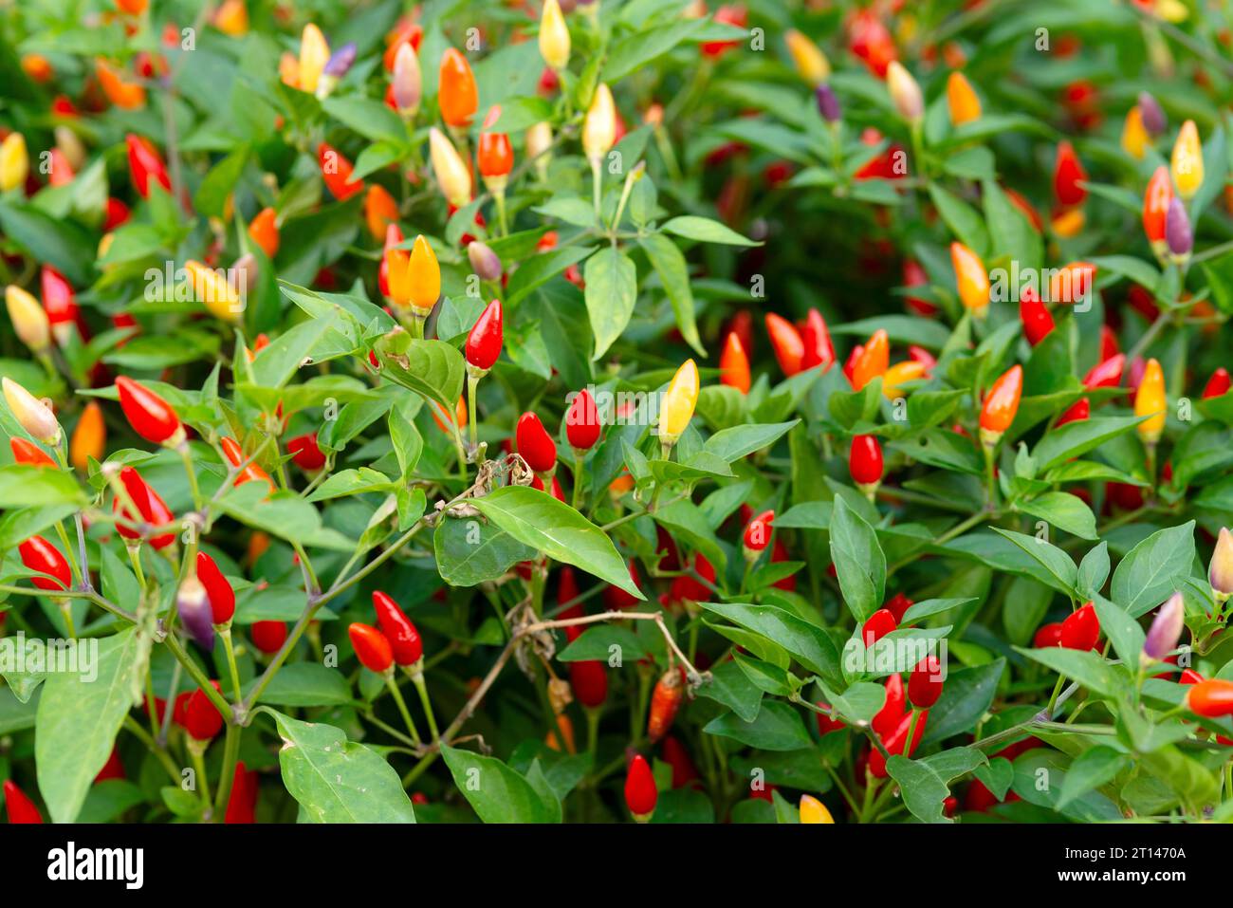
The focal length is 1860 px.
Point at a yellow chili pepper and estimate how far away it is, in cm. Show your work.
Location: (678, 402)
Opposite edges: (666, 446), (691, 361)
Size in pixels = sqrt((691 - 666)^2 + (446 - 361)^2) = 89 px
Actual size ≈ 2.4 cm
Depth = focal length * actual size / size in pixels = 1860 * 2.4 / 89 = 50.2 cm
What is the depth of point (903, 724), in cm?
51.0
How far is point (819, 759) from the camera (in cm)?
53.5
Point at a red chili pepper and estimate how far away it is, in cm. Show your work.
Location: (144, 509)
Opposite edges: (122, 468), (164, 547)
Size in pixels = sqrt((164 - 122)^2 + (547 - 468)^2) = 89 px
Actual size ≈ 2.3 cm
Depth = focal length * actual size / size in pixels = 1860 * 2.3 / 89 = 48.1 cm
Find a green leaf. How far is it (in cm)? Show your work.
Location: (82, 722)
Opposite edges: (52, 821), (123, 631)
Size in pixels = sqrt((123 - 52)^2 + (821 - 631)^2) = 203 px
Actual size ≈ 4.9 cm
Depth = focal length * actual size / size in pixels = 1860 * 4.9 / 203 = 44.9 cm
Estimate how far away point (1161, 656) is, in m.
0.464
